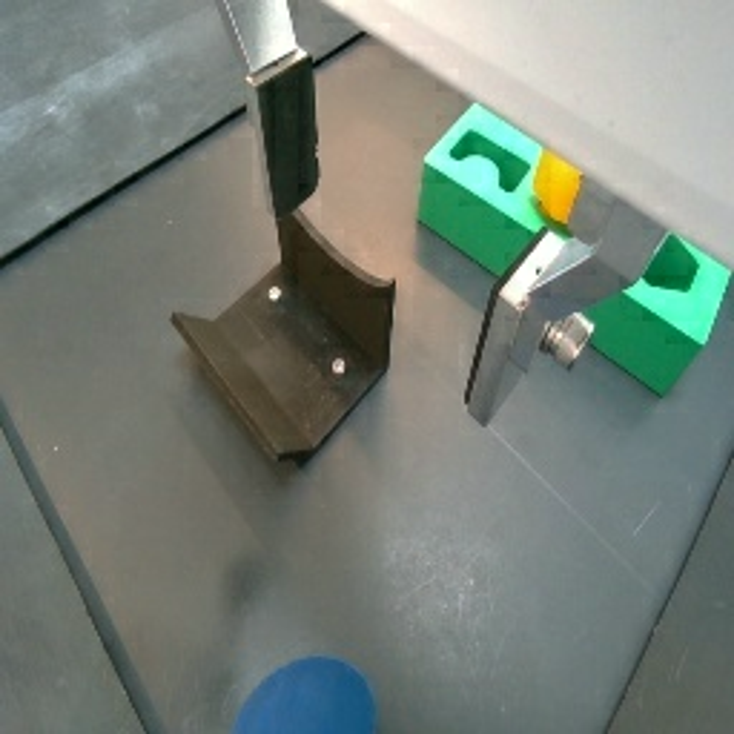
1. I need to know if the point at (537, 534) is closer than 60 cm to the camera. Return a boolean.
true
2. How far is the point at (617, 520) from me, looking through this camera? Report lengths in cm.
Somewhere near 29.6 cm.
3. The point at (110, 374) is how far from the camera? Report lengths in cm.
Its depth is about 34.4 cm.
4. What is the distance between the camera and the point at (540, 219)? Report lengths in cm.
34.6 cm from the camera.
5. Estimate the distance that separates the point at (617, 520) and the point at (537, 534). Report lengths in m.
approx 0.056 m
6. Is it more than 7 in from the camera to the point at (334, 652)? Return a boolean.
true
